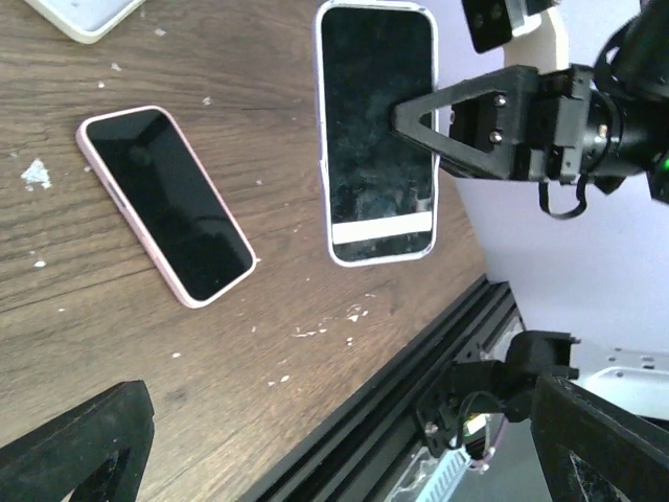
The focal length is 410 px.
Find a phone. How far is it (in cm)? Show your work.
Position in the image: (138, 151)
Edges: (114, 113), (225, 292)
Size in the image = √((225 - 114)² + (292 - 113)²) = 211 px
True size ≈ 15.2 cm
Distance from the camera = focal length · true size / size in the image = 410 · 15.2 / 211 = 29.5 cm
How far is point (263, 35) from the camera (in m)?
0.452
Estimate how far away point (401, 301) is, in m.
0.506
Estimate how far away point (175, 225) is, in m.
0.302
